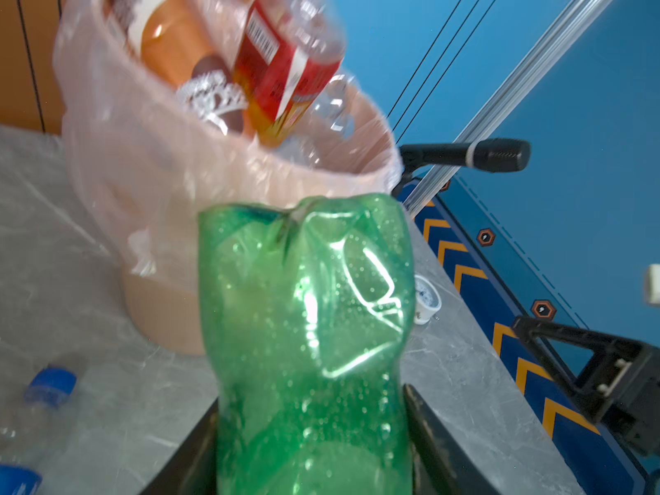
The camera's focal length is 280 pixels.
Comparing how far point (x=182, y=80) and point (x=384, y=406) are from the camera, the farther is point (x=182, y=80).
Point (x=228, y=427) has a depth from the camera of 7 centimetres.
The camera is separated from point (x=342, y=128) by 30 centimetres.
Relative to the camera, point (x=126, y=21) sits at a depth of 14 centimetres.
